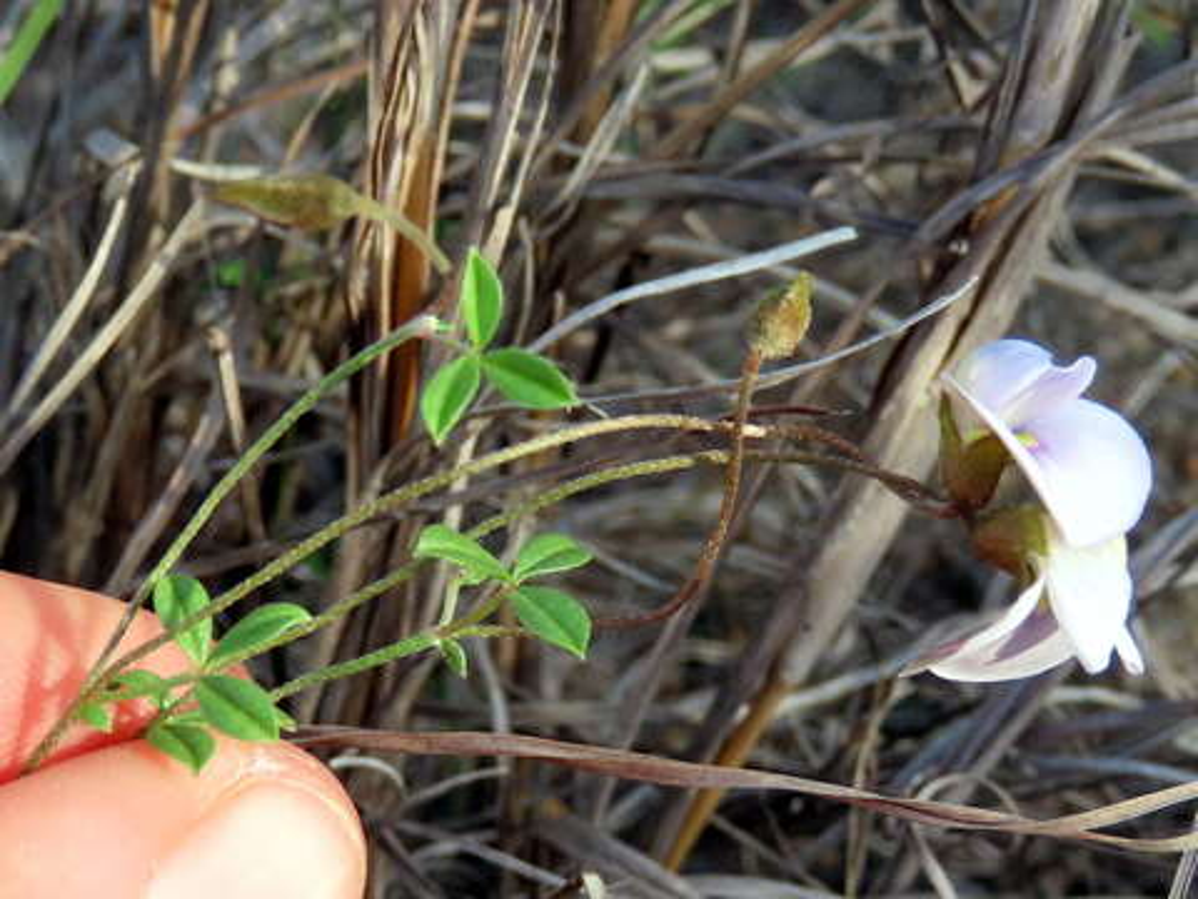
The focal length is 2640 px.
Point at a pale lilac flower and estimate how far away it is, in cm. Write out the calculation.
Location: (1054, 618)
Edge pixels: (939, 675), (1129, 578)
Apparent size = √((1129 - 939)² + (675 - 578)²) = 213 px
Physical size ≈ 1.7 cm
Depth = focal length × physical size / apparent size = 2640 × 1.7 / 213 = 21.1 cm
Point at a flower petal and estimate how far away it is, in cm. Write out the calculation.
Location: (1079, 465)
Edge pixels: (947, 378), (1141, 510)
Apparent size = √((1141 - 947)² + (510 - 378)²) = 235 px
Physical size ≈ 1.8 cm
Depth = focal length × physical size / apparent size = 2640 × 1.8 / 235 = 20.2 cm
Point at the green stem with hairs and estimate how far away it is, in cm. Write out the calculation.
Location: (210, 510)
Edge pixels: (26, 770), (425, 315)
Apparent size = √((425 - 26)² + (770 - 315)²) = 605 px
Physical size ≈ 4.9 cm
Depth = focal length × physical size / apparent size = 2640 × 4.9 / 605 = 21.4 cm
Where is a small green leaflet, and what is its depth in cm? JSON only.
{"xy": [480, 300], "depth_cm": 21.2}
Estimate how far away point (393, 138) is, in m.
0.24
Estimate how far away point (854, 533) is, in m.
0.26
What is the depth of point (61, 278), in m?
0.28
